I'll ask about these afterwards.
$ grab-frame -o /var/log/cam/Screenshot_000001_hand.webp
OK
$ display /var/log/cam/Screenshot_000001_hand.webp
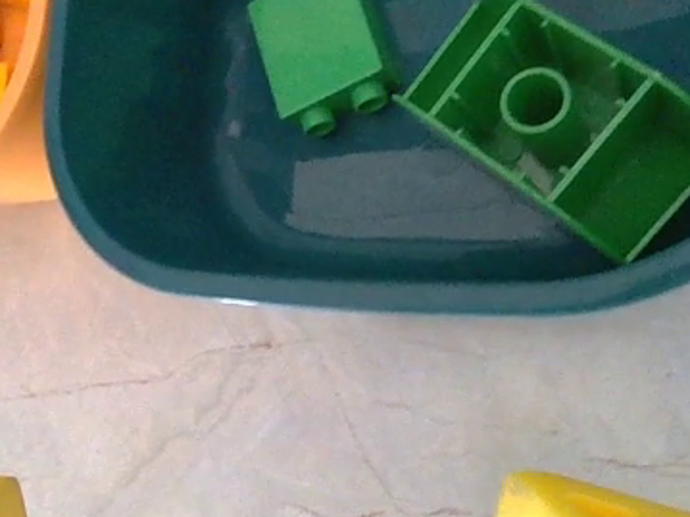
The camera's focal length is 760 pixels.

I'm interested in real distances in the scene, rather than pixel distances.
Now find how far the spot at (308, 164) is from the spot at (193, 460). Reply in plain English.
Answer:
Roughly 9.5 centimeters in a straight line.
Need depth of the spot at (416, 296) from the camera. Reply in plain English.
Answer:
I'd estimate 13.6 centimeters.
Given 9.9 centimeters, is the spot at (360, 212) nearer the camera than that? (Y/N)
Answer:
N.
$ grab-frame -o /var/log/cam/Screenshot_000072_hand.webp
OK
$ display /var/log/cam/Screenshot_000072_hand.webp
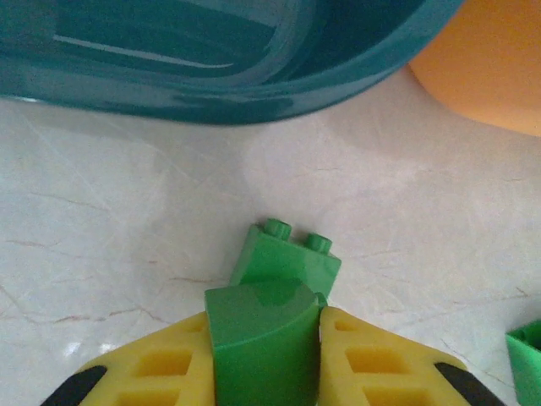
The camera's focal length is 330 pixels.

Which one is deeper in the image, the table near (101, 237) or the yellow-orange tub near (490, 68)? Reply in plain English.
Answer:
The table is further away.
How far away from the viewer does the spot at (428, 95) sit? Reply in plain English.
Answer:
I'd say 12.9 centimeters.
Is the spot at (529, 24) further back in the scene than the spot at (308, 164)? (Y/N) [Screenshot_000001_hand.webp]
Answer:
N.
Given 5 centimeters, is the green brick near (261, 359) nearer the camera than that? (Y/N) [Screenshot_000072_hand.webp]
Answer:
N.
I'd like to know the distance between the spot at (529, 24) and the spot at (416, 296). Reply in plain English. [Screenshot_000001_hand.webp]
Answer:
About 6.6 centimeters, straight-line.
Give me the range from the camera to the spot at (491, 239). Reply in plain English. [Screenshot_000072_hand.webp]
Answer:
Its depth is about 14.2 centimeters.
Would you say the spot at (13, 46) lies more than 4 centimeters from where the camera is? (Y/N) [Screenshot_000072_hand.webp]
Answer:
Y.
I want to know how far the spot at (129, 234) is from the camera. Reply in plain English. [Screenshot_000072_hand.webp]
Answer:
Estimated at 11.4 centimeters.
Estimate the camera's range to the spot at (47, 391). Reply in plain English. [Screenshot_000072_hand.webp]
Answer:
11.5 centimeters or so.
